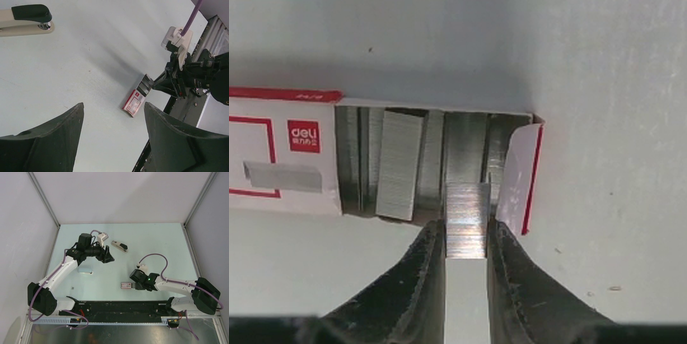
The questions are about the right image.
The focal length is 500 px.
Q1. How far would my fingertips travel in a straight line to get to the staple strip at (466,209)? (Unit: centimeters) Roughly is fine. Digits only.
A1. 1

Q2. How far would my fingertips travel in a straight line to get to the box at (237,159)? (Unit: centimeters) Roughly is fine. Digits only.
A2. 8

